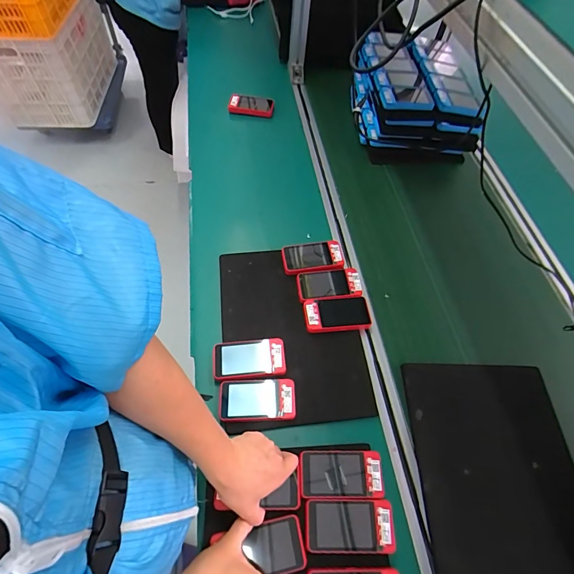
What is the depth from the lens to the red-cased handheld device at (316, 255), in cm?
73.7
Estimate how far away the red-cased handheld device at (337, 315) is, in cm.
67.0
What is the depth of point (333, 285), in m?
0.69
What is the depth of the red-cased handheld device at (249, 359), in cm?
62.0
